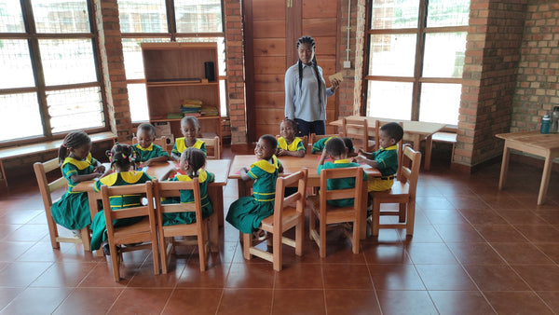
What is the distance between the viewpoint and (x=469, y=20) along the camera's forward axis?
535cm

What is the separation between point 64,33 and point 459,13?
5723 millimetres

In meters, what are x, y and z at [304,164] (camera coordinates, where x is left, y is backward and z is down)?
(-0.23, -3.76, 0.06)

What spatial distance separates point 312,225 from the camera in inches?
150

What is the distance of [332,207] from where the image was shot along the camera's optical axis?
354 centimetres

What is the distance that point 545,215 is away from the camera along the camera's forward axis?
430 centimetres

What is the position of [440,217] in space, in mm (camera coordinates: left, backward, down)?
(-1676, -4270, 627)

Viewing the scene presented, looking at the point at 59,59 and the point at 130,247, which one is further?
the point at 59,59

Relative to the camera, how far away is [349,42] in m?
6.54

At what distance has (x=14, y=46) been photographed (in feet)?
18.4

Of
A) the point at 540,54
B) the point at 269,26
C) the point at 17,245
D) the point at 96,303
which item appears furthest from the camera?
the point at 269,26

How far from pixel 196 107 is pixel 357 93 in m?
2.64

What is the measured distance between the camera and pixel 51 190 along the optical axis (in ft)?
11.6

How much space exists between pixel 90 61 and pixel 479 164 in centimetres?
599

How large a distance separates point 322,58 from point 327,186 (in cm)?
371

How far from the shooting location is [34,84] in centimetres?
584

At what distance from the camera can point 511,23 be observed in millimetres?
5531

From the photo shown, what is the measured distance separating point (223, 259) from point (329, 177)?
115 cm

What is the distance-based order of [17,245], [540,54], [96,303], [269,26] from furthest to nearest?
[269,26] → [540,54] → [17,245] → [96,303]

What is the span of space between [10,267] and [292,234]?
2.41 m

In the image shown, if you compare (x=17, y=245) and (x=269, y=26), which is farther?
(x=269, y=26)

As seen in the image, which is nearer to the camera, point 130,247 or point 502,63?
point 130,247

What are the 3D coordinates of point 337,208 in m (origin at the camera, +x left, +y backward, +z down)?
(-0.50, -3.52, 0.44)
